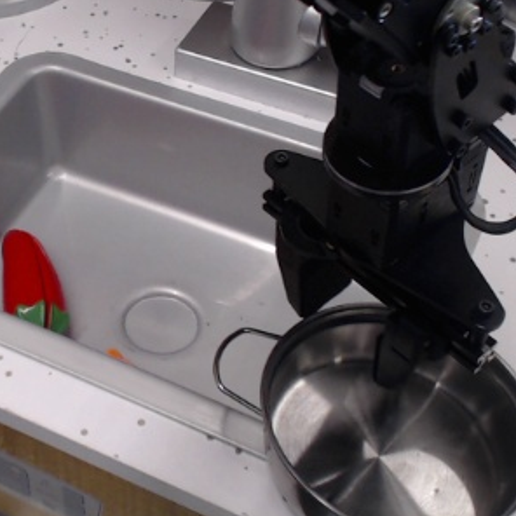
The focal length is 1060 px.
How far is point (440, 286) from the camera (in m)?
0.352
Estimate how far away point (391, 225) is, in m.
0.340
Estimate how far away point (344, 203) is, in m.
0.354
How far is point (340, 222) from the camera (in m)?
0.363
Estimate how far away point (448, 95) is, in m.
0.290
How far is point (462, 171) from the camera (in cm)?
34.9
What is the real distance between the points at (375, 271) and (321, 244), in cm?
3.7
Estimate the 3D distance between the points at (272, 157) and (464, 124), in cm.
9.8
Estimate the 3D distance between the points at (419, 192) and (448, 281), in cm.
4.5
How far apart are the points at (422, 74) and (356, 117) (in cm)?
2.5
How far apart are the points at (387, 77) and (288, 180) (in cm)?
8.8
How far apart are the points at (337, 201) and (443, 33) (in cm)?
9.7
